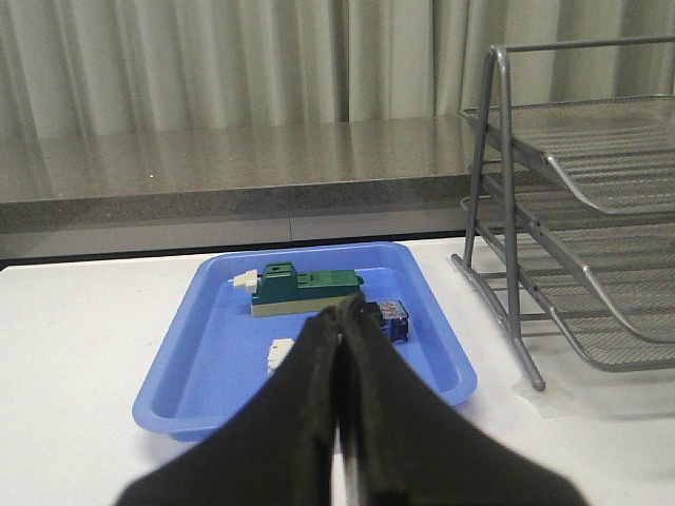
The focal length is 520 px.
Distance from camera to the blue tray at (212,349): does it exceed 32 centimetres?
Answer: Yes.
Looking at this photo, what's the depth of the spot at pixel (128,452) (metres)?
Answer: 0.390 metres.
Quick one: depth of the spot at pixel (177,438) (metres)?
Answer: 0.387 metres.
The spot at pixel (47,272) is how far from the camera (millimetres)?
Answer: 723 millimetres.
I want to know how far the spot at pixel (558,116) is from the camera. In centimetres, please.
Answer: 66.2 centimetres.
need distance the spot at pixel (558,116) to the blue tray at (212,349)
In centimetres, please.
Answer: 50.4 centimetres.
